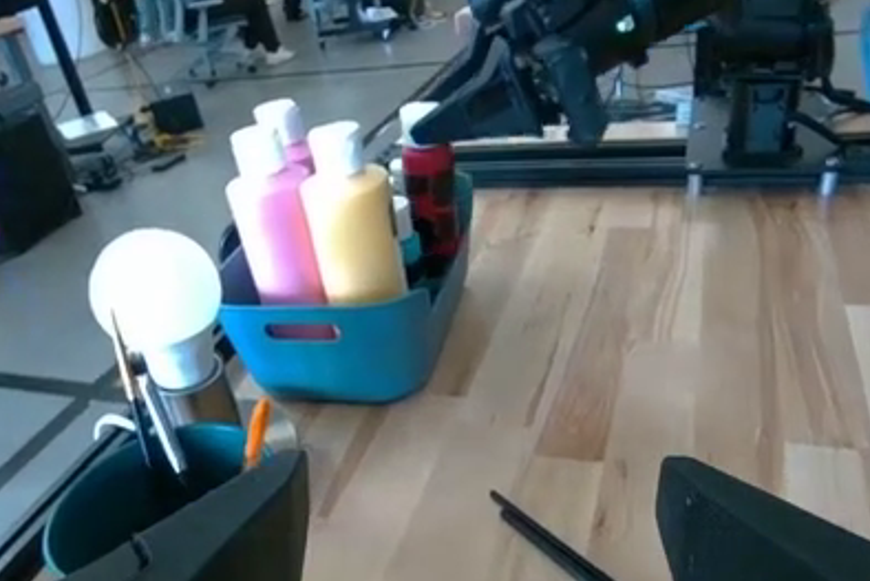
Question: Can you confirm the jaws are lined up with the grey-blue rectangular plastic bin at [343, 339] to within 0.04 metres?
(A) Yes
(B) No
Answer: (B)

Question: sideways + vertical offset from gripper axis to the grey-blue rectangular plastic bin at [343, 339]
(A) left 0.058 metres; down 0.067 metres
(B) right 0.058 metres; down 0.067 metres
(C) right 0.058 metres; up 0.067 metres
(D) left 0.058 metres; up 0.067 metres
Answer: (A)

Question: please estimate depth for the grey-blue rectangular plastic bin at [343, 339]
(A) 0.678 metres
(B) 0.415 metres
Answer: (B)

